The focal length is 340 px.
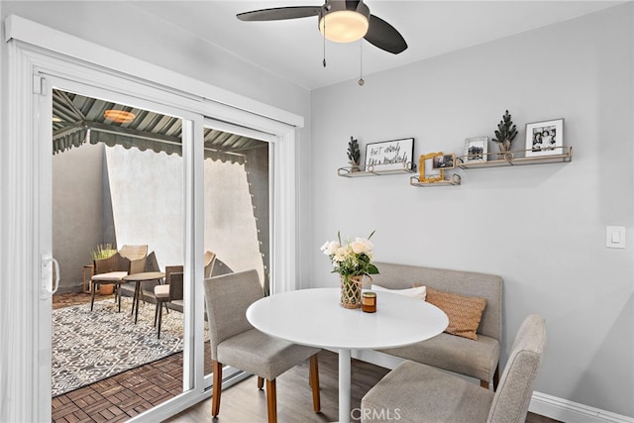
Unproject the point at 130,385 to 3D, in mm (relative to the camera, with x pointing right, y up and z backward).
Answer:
(-1207, -1127, -2207)

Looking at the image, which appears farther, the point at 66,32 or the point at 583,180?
the point at 583,180

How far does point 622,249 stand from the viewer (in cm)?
204

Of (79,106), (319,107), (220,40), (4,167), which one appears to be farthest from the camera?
(319,107)

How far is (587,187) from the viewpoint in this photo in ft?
7.02

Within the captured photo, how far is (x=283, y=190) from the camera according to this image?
3262mm

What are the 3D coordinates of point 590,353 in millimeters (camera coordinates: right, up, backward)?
(1708, -883, -2129)

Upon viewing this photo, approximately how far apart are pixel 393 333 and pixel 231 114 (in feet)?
6.57

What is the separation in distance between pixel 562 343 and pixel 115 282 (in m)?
2.88

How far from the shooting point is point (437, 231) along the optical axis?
2729 mm

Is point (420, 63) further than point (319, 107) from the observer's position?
No

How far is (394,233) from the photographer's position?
2949 millimetres

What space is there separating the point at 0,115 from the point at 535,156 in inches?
116

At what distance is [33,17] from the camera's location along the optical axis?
5.48ft

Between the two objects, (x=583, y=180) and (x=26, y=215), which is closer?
(x=26, y=215)

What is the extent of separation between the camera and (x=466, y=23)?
7.46ft

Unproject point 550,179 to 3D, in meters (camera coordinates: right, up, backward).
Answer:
(1.54, 0.21, -2.26)

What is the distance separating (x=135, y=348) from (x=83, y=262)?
0.68 meters

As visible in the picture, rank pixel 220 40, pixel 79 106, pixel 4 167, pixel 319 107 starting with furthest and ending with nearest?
pixel 319 107, pixel 220 40, pixel 79 106, pixel 4 167

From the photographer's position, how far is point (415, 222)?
112 inches

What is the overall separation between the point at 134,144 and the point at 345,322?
5.69 ft

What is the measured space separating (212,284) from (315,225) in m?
1.40

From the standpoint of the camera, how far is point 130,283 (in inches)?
87.0
